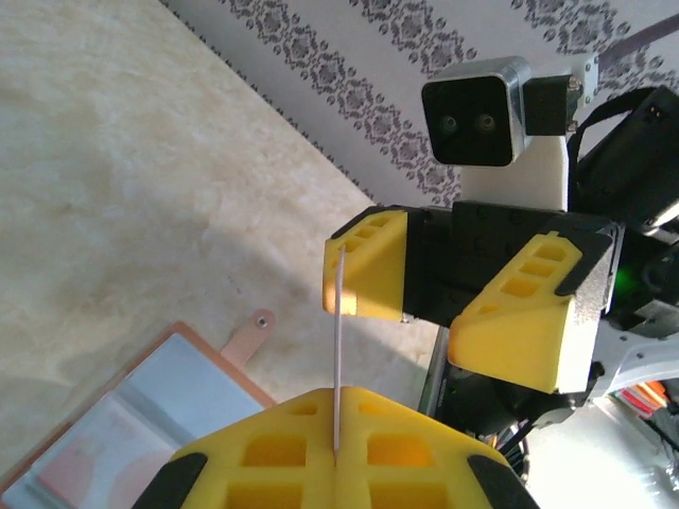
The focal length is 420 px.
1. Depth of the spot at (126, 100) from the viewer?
Its depth is about 0.450 m.
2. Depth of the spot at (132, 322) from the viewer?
Its depth is about 0.305 m.
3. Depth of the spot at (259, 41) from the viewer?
Its depth is about 0.679 m.
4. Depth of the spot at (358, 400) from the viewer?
Its depth is about 0.084 m.
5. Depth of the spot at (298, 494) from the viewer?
Its depth is about 0.057 m.
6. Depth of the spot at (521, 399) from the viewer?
Its depth is about 0.374 m.
